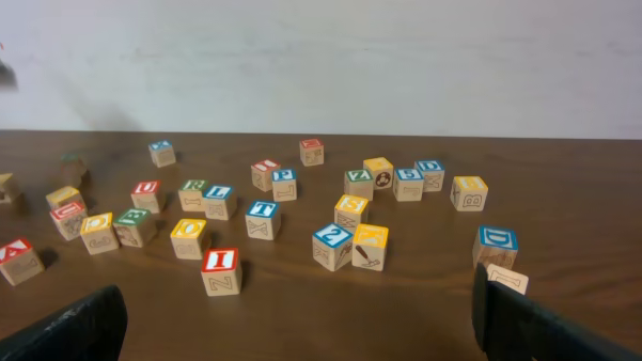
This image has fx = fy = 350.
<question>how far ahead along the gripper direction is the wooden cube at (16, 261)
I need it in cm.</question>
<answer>19.7 cm.</answer>
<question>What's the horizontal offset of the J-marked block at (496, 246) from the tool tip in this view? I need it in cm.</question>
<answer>My estimate is 17.8 cm right.</answer>
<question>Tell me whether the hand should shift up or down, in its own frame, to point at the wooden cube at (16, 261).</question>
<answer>To aim directly at the wooden cube at (16, 261), the end effector must shift, in its own frame, down.</answer>
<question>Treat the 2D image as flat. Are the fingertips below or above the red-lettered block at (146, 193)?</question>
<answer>The fingertips appear below the red-lettered block at (146, 193) in the 2D image.</answer>
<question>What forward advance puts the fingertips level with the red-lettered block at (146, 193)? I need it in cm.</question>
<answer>About 30.2 cm along the axis.</answer>
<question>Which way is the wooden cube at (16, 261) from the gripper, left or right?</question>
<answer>Left for the wooden cube at (16, 261).</answer>
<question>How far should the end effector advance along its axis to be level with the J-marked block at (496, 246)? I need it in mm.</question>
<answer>Still 190 mm.</answer>
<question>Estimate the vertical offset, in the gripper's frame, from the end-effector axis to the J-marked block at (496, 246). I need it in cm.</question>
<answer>The gripper's vertical error to the J-marked block at (496, 246), expressed in its own frame, is 10.2 cm down.</answer>
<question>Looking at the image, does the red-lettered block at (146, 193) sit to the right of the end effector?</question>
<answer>No</answer>
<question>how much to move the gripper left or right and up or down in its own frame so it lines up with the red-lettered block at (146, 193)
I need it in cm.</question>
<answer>It's 18.2 cm left and 10.4 cm down in the gripper's frame.</answer>
